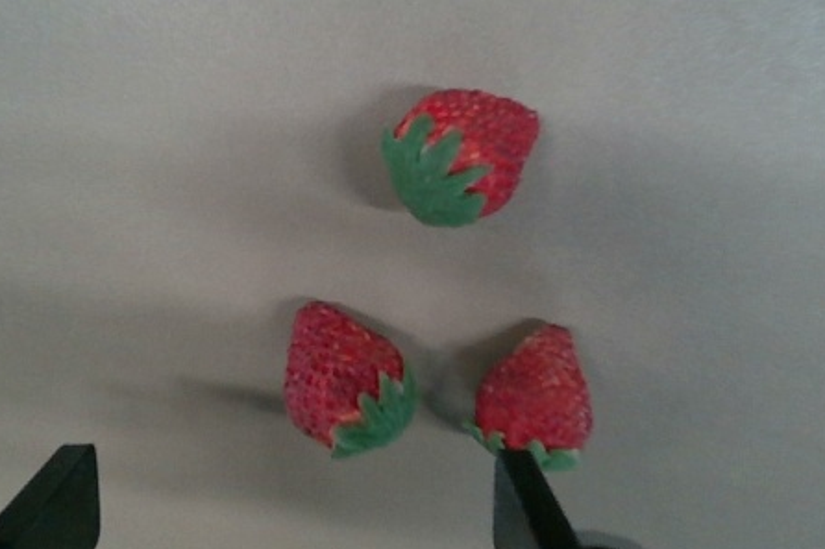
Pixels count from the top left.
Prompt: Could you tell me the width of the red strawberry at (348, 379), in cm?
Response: 3

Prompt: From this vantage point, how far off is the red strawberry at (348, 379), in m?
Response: 0.18

